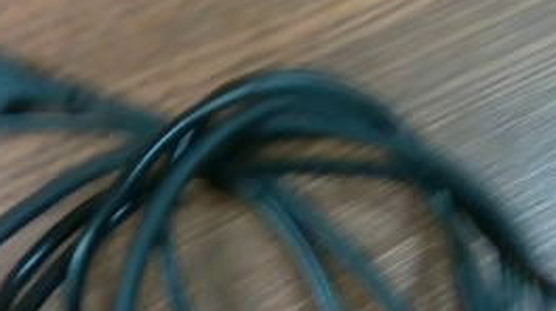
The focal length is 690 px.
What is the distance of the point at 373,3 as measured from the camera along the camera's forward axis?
0.181m

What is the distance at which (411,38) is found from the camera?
17.9cm

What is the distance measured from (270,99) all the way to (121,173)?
1.44 inches

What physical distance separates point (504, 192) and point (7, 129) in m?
0.116

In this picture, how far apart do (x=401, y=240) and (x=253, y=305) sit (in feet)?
0.125

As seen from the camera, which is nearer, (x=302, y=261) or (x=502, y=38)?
(x=302, y=261)

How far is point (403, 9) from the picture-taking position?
181mm

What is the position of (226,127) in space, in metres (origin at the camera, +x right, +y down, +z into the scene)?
(-0.011, -0.006, 0.158)

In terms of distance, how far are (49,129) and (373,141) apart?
0.072m

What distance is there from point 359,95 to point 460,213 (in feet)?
0.126

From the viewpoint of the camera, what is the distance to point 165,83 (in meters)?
0.168

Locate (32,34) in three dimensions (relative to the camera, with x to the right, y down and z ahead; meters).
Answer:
(-0.053, -0.026, 0.169)

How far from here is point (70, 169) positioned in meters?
0.160

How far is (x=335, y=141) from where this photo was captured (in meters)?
0.167

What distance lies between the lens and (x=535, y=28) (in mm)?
185

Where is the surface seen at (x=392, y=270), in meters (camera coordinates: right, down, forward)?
(0.027, 0.027, 0.160)

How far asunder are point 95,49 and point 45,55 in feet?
0.035

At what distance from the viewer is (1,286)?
5.93 inches

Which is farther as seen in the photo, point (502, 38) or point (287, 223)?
point (502, 38)

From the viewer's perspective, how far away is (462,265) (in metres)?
0.160
